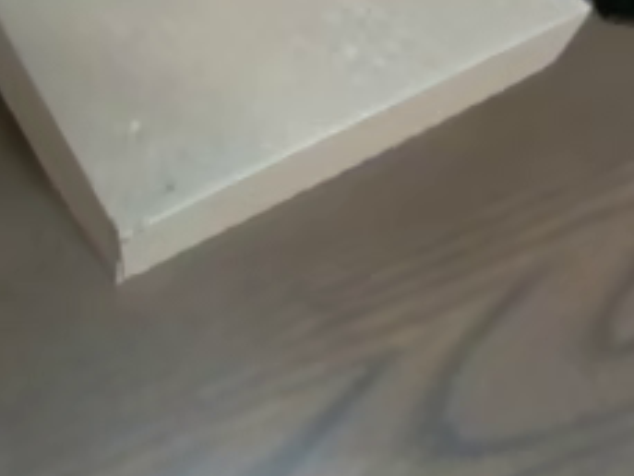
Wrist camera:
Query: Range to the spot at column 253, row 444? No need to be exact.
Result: about 15 inches
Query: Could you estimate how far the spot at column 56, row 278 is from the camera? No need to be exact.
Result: about 15 inches
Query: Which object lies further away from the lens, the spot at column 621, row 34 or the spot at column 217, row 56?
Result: the spot at column 621, row 34
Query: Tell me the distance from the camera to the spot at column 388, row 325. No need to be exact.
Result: about 16 inches
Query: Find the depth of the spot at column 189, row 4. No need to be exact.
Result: about 12 inches
